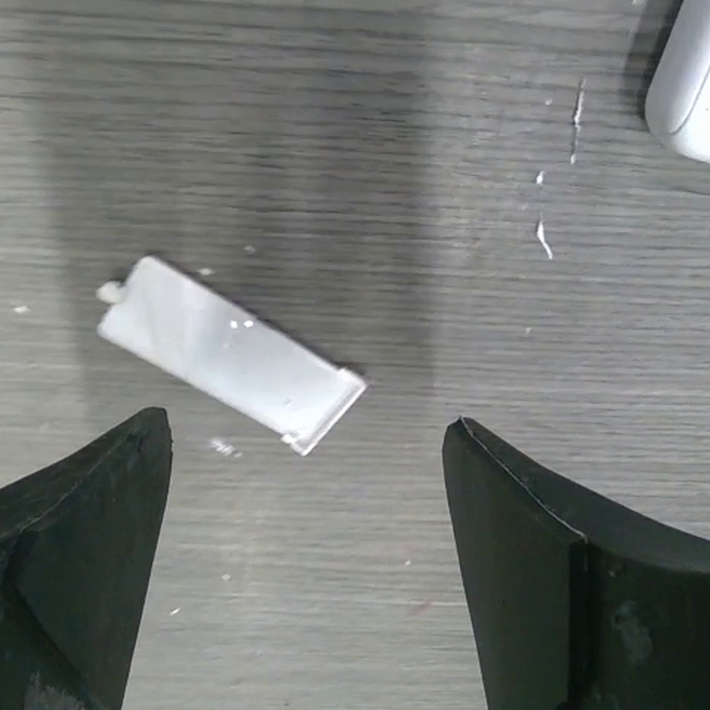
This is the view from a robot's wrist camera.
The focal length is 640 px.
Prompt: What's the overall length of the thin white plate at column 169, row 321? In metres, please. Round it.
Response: Approx. 0.07 m

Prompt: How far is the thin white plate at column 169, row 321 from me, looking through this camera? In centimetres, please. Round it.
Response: Approx. 15 cm

